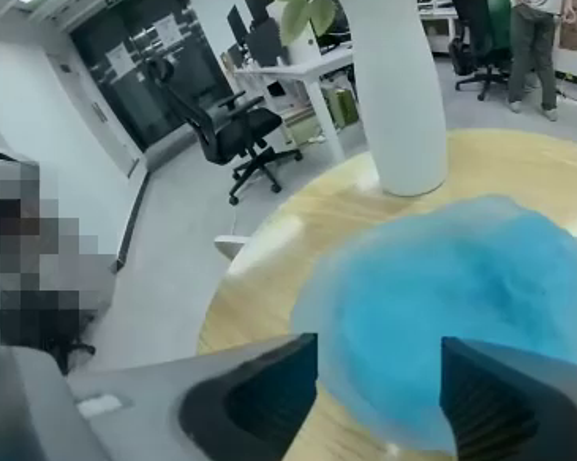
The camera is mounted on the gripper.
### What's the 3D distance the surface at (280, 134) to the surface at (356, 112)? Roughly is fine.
84 centimeters

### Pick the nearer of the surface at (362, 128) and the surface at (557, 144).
the surface at (557, 144)

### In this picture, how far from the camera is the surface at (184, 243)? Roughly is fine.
189 centimeters

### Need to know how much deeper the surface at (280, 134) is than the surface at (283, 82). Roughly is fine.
58 centimeters

